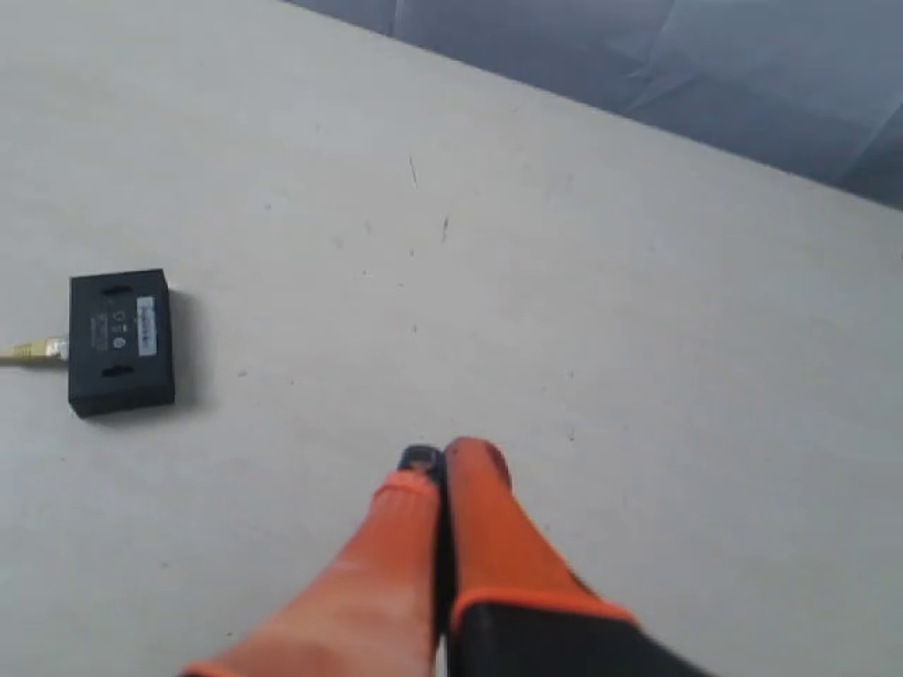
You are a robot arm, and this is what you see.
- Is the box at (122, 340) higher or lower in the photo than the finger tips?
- Higher
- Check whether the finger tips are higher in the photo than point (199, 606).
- Yes
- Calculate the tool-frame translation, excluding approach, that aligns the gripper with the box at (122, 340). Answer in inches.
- Left: 7.4 in and down: 3.4 in
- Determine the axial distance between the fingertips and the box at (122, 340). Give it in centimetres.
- 27.7 cm
